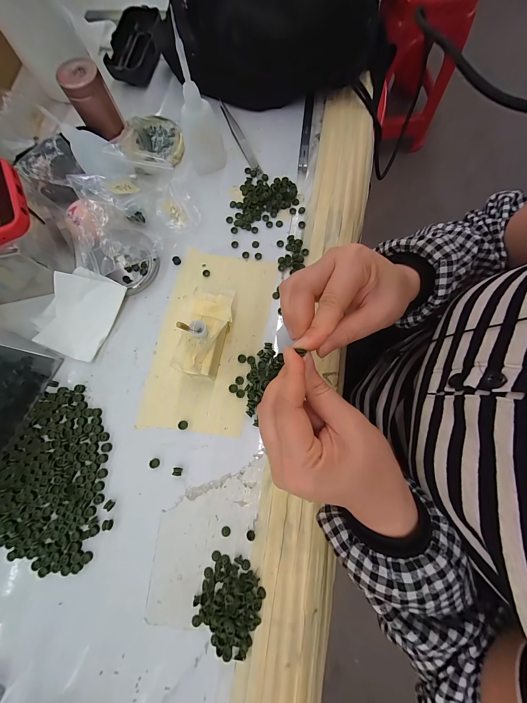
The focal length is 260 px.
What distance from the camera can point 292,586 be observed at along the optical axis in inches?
8.73

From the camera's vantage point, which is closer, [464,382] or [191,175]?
[464,382]

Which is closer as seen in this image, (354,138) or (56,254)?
(56,254)

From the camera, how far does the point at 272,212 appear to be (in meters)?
0.305

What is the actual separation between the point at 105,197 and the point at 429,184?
1555 mm

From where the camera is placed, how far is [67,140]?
0.294 m

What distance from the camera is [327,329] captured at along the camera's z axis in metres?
0.179

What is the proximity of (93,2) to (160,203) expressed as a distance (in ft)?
1.386

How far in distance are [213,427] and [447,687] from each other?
25.8cm

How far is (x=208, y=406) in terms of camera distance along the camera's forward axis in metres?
0.262

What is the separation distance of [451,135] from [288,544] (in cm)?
156.9

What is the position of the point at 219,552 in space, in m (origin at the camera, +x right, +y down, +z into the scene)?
(-0.040, 0.183, 0.235)

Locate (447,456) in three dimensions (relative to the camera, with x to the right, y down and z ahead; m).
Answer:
(0.130, 0.074, 0.182)

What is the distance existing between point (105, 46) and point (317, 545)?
26.96 inches

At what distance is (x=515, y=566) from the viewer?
137mm

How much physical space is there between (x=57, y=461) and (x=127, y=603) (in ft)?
0.470

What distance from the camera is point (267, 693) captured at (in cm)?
20.8

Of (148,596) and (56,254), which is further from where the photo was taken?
(56,254)

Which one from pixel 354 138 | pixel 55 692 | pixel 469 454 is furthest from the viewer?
pixel 354 138

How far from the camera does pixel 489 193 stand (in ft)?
4.397

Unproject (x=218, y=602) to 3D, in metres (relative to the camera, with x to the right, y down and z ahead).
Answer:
(-0.038, 0.215, 0.220)

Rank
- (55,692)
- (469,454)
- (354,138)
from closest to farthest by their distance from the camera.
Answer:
(469,454)
(55,692)
(354,138)

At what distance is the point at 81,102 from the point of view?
11.40 inches
